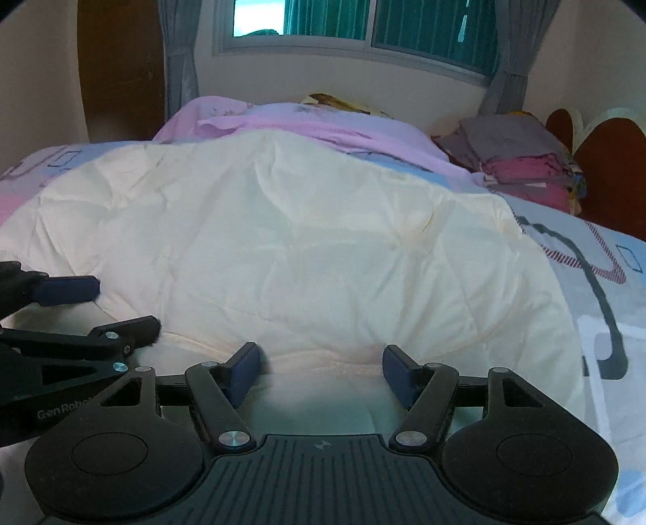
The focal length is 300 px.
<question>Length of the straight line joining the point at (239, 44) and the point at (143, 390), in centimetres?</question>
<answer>~188.4 centimetres</answer>
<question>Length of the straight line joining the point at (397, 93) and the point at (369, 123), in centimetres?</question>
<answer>~106.5 centimetres</answer>
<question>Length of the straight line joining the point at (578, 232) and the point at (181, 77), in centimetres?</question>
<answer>~189.8 centimetres</answer>
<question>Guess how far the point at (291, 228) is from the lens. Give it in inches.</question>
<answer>~6.4 inches</answer>
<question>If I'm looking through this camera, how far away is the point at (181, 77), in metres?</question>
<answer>~1.300 metres</answer>
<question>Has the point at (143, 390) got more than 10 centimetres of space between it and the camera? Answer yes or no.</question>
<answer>No</answer>
